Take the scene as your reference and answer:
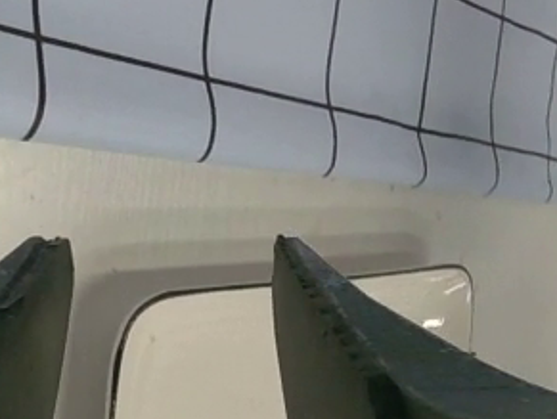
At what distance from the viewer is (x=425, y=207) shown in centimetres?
46.2

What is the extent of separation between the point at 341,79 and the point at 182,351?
161 mm

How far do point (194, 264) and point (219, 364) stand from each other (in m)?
0.044

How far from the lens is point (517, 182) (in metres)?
0.524

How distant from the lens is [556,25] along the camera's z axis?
0.554 metres

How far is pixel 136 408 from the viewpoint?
29.2 cm

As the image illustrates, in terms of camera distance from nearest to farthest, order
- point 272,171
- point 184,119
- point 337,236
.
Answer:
point 184,119 → point 272,171 → point 337,236

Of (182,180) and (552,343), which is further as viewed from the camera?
(552,343)

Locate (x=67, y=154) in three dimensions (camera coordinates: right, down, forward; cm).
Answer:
(-7.9, -2.1, 27.5)

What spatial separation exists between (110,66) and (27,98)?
3.9cm

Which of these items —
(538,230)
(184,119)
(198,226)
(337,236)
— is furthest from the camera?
(538,230)

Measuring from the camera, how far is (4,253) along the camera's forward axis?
0.260 m

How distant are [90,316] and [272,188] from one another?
0.112 m

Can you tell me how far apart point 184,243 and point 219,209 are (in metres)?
0.024

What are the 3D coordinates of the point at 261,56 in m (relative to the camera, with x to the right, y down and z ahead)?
(-0.008, -0.070, 0.341)

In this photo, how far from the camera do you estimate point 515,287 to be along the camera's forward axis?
56.0 cm

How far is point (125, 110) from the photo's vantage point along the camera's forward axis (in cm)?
28.2

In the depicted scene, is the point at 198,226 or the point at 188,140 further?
the point at 198,226

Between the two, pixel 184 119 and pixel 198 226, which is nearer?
pixel 184 119

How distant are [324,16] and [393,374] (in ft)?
1.009

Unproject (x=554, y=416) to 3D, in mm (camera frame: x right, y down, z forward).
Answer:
(23, 17, 68)

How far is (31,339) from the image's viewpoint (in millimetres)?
111

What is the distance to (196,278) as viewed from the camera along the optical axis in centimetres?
33.2
